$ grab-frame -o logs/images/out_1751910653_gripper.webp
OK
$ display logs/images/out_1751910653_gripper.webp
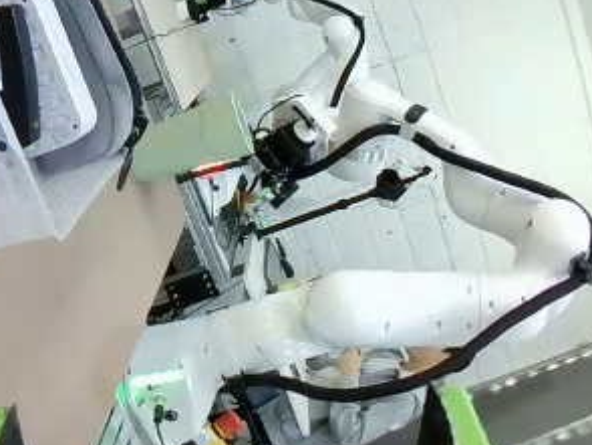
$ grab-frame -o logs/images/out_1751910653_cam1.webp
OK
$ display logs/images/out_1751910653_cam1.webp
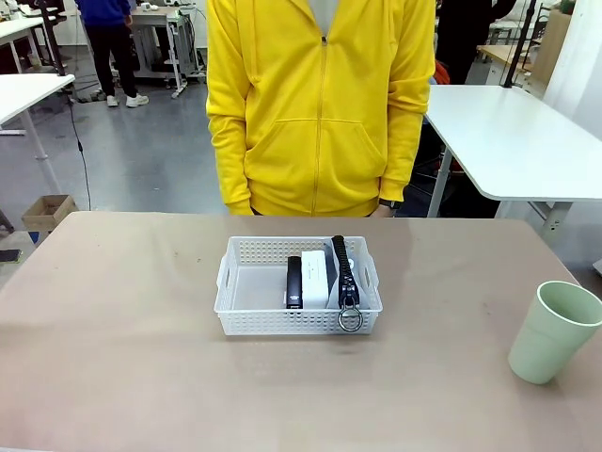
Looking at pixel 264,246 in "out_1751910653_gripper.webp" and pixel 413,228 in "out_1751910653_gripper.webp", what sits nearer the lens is pixel 264,246 in "out_1751910653_gripper.webp".
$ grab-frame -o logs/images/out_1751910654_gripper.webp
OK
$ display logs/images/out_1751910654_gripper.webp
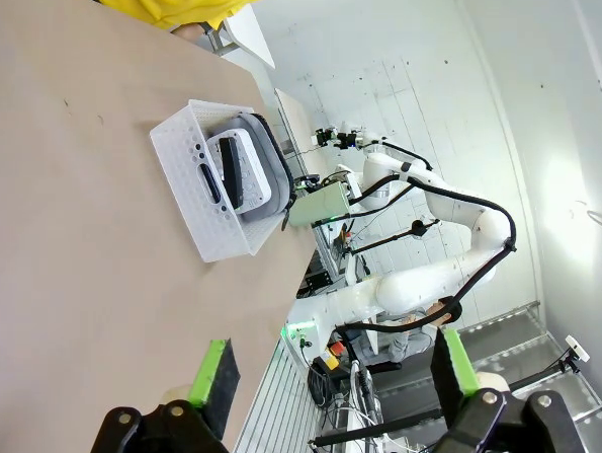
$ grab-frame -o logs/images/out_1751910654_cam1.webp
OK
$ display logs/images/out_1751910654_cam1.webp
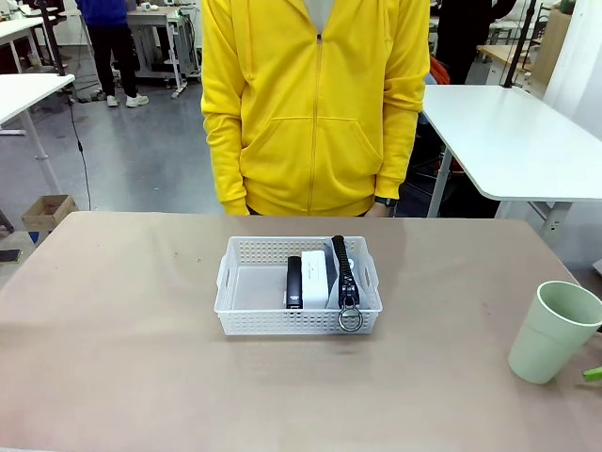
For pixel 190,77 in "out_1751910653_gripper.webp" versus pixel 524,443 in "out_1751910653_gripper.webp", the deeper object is pixel 524,443 in "out_1751910653_gripper.webp".
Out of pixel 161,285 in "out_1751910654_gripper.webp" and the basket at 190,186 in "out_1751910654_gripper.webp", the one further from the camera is the basket at 190,186 in "out_1751910654_gripper.webp".
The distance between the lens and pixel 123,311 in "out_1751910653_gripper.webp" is 73 cm.
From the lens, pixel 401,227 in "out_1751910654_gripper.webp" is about 350 cm away.
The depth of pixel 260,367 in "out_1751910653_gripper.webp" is 105 cm.
